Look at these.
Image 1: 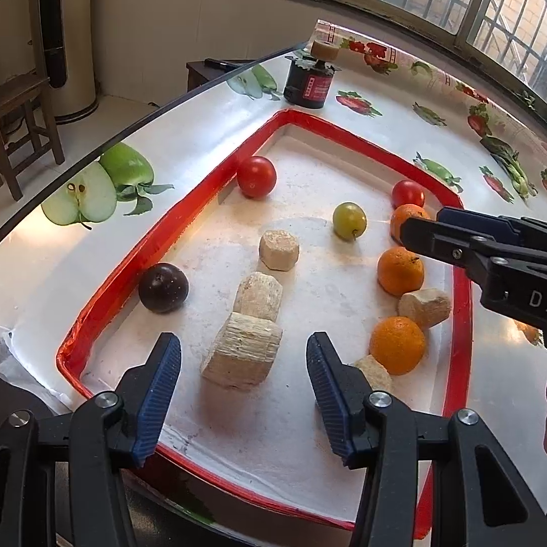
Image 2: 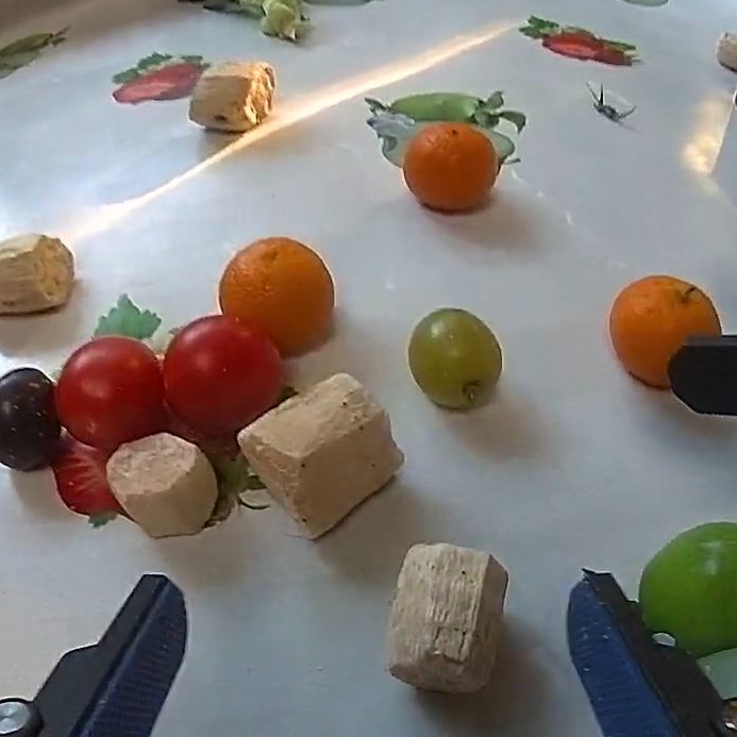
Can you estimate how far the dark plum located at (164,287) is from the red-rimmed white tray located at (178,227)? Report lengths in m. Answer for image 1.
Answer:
roughly 0.046 m
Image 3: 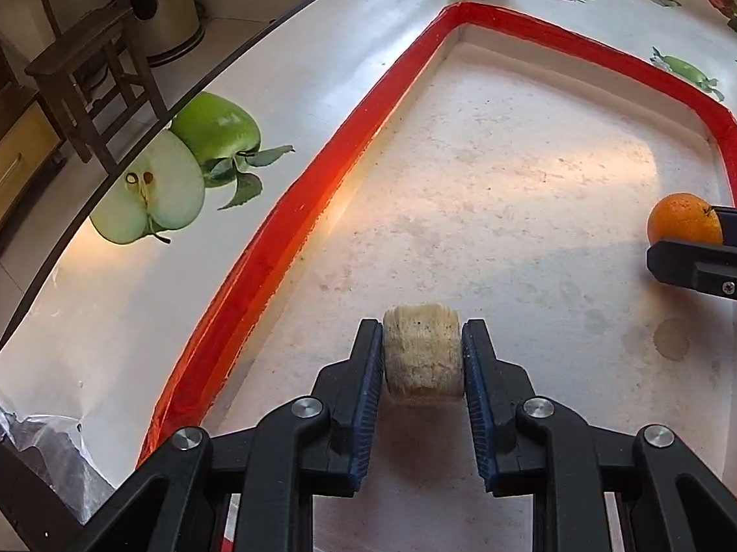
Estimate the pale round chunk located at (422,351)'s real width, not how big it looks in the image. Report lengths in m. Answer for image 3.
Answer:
Just about 0.022 m.
